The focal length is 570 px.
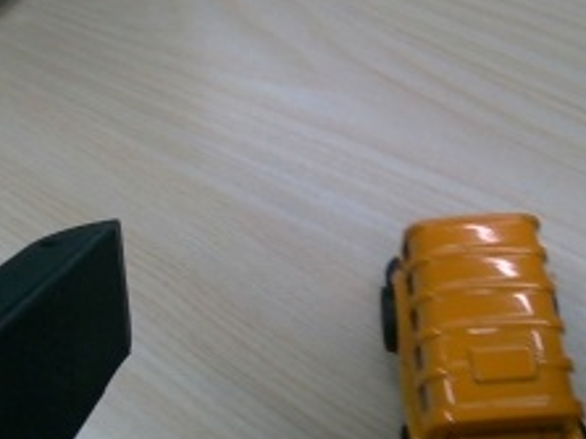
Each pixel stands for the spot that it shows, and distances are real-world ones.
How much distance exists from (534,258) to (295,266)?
65 millimetres

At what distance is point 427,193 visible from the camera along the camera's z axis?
16.5 centimetres

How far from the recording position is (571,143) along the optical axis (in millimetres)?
167

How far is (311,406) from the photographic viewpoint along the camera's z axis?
141 mm

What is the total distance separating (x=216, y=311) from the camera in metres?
0.15

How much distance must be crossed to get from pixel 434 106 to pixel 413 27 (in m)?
0.04

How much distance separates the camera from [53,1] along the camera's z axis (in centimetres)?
21.8

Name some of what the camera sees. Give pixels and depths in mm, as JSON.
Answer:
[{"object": "orange toy bus", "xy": [487, 366], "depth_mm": 106}]

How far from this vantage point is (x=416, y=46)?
19.1 centimetres

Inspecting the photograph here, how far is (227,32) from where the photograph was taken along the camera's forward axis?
0.663 feet

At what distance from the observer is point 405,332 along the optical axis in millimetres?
123

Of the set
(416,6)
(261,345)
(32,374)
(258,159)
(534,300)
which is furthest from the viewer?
(416,6)

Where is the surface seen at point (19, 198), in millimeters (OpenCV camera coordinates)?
(-81, -7, 179)

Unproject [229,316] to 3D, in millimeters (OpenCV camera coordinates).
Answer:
(-16, 26, 154)

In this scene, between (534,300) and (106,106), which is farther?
(106,106)

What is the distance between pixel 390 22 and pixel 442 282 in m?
0.12

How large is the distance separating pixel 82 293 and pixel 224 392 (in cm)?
7.8

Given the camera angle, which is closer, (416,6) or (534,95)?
(534,95)
